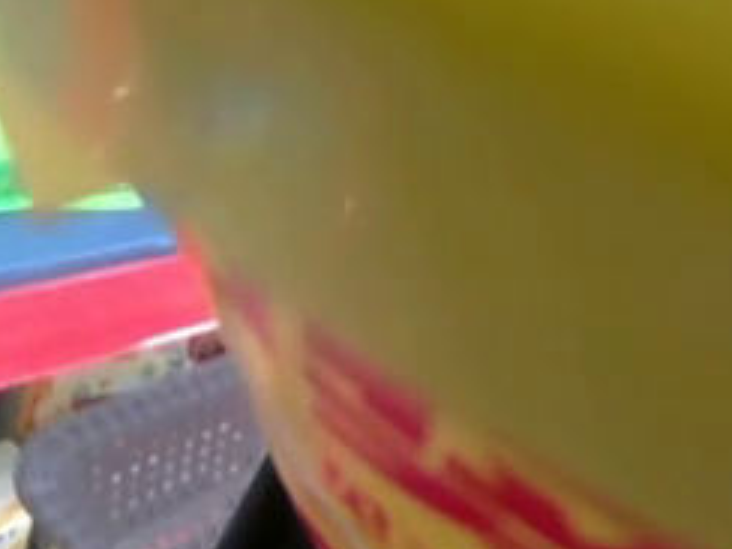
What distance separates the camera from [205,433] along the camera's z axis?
1.689ft

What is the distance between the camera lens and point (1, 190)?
0.437 metres

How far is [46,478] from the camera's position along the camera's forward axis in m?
0.431

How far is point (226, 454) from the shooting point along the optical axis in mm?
537

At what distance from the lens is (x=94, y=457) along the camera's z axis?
0.457 metres
